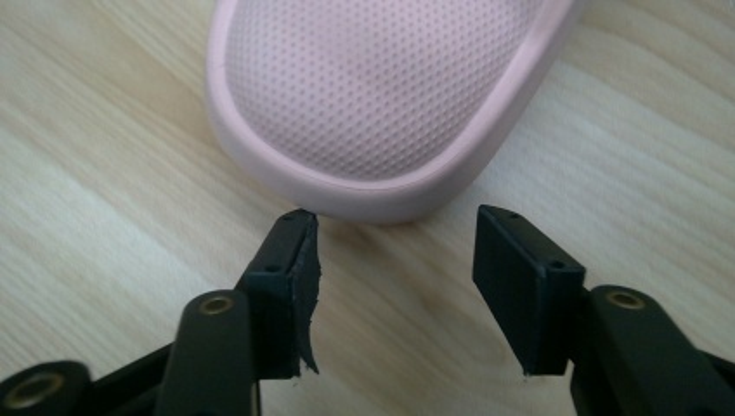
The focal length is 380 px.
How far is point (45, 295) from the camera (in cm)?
11.6
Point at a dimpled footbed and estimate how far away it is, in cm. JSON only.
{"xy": [363, 77], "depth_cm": 9.7}
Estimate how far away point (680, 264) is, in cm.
12.2
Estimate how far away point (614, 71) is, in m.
0.131
